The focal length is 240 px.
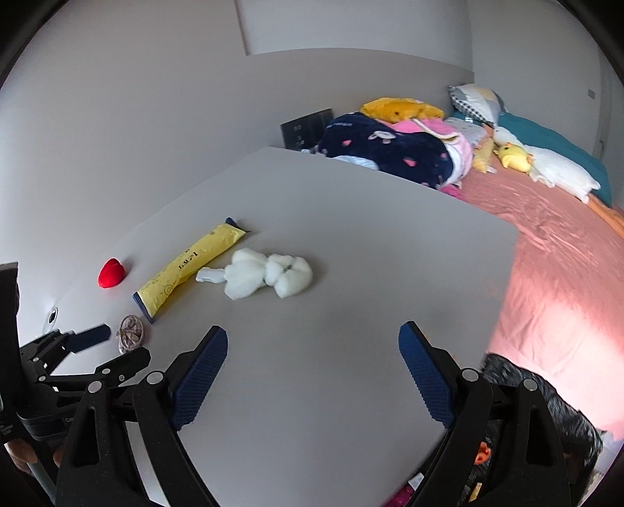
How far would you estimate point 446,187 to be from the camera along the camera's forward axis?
23.16 inches

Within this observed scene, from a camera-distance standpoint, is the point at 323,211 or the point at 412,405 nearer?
the point at 412,405

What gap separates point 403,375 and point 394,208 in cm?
18.6

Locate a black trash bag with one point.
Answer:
(570, 421)

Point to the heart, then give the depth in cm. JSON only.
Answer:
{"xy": [111, 273], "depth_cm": 23.6}

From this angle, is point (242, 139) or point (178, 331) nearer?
point (178, 331)

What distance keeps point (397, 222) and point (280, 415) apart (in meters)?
0.21

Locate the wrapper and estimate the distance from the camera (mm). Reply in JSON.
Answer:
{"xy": [191, 268], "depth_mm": 221}

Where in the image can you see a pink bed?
(565, 273)

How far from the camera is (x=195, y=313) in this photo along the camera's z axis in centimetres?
19.9

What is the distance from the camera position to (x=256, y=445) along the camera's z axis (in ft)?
0.39

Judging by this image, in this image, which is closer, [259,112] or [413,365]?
[413,365]

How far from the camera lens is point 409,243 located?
0.725 ft

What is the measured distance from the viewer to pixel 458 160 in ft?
1.95

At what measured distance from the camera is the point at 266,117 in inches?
17.21

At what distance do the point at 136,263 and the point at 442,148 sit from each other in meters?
0.58

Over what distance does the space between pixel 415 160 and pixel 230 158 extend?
0.36 meters

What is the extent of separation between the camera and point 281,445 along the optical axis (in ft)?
0.39

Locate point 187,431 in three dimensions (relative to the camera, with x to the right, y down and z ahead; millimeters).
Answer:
(-93, 124, 125)

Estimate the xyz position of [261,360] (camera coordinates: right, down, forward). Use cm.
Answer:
(-3.8, 7.1, 16.3)

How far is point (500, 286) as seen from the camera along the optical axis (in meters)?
0.17

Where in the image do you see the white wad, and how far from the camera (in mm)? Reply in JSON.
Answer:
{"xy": [269, 273], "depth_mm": 193}

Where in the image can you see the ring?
(132, 333)
